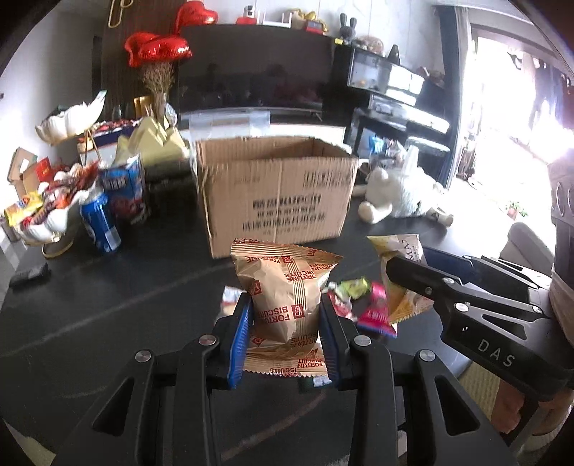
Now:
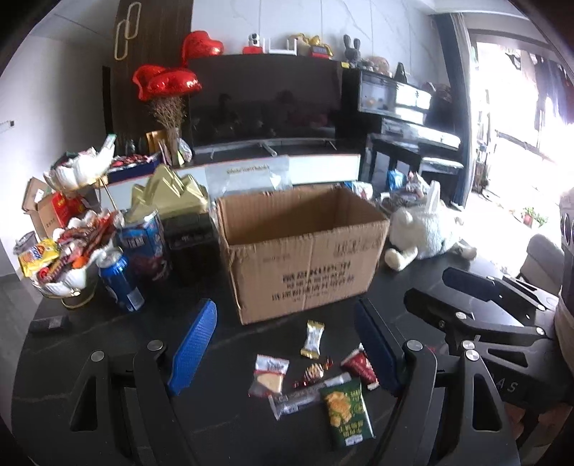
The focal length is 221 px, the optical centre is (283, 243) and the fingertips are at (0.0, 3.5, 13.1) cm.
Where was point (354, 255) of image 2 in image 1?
[324, 189]
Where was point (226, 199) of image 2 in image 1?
[206, 142]
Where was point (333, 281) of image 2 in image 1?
[304, 217]
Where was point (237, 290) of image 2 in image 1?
[208, 214]
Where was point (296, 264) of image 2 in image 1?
[266, 190]
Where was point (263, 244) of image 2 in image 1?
[234, 164]
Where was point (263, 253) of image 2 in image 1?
[234, 173]
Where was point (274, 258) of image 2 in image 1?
[245, 180]
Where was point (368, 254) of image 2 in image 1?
[339, 191]
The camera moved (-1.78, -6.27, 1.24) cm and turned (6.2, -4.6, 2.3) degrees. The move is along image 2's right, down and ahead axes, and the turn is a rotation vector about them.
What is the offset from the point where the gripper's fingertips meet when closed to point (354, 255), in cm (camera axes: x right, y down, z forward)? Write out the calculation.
Match in image 1: (324, 189)
Lens distortion: small
Corrected for the turn = (324, 189) rotated by (-6.2, 4.6, -2.3) degrees = (340, 211)
Disparity in y = 211 - 255 = -44 px
Pixels from centre = 211 - 243 = -32 px
Depth = (focal length · move down - pixels from centre · move ahead) / disparity = (221 · (-6.27) - (-32) · 1.24) / (-44) = (-1385.67 - (-39.68)) / (-44) = -1345.99 / (-44) = 30.6 cm
Right of the camera ≈ 10.2 cm
Down from the camera ≈ 1.8 cm
Offset = (right, down, depth) - fingertips = (10.2, 1.8, 30.6) - (0.0, 3.5, 13.1) = (10.2, -1.7, 17.5) cm
Between the fingers? no
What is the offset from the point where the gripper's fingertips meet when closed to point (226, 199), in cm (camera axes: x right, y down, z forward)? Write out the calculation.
Match in image 1: (206, 142)
Lens distortion: too large to triangulate
Depth by eye ≈ 35.4 cm
Right of the camera ≈ -9.5 cm
Down from the camera ≈ -7.4 cm
Offset = (right, down, depth) - fingertips = (-9.5, -7.4, 35.4) - (0.0, 3.5, 13.1) = (-9.5, -10.9, 22.3) cm
Between the fingers? no
